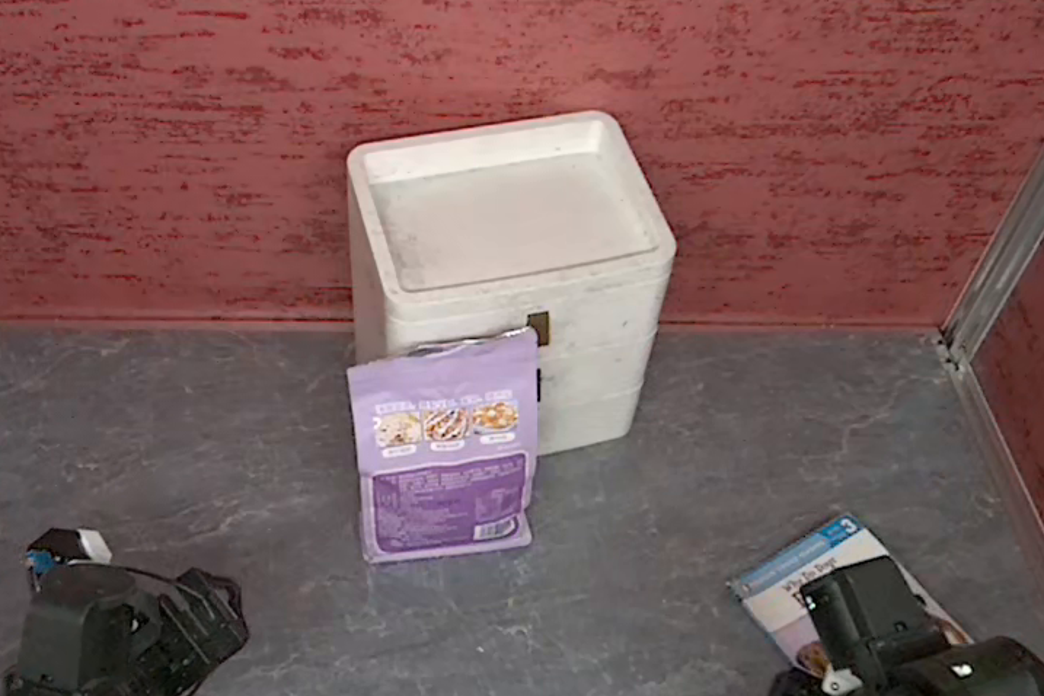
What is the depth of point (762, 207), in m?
1.137
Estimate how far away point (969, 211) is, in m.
1.139
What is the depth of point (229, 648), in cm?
73.7
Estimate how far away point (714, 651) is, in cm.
97.9
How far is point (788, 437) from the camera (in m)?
1.142
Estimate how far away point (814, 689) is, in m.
0.756
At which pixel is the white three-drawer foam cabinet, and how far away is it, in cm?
(564, 232), 98.9 cm
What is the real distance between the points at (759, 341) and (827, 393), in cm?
10.1
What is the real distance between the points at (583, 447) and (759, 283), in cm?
30.8
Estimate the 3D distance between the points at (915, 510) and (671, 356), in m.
0.304
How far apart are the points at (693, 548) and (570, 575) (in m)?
0.127
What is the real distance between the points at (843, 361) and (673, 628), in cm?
42.1
